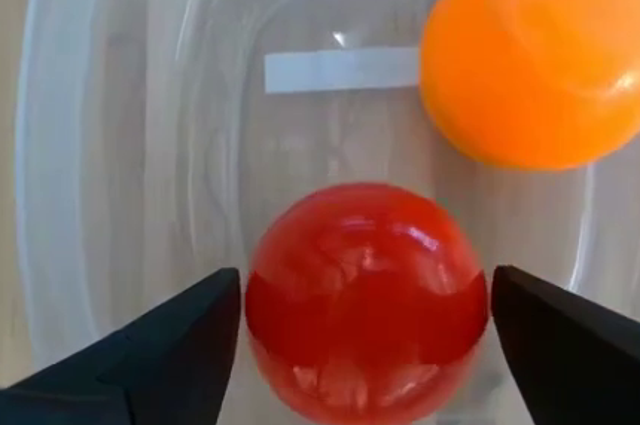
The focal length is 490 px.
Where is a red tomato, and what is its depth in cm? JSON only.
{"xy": [365, 306], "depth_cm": 9.1}
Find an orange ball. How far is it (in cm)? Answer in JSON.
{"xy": [548, 46], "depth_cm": 9.8}
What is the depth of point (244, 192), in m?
0.146
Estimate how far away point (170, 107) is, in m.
0.149
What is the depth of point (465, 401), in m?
0.136
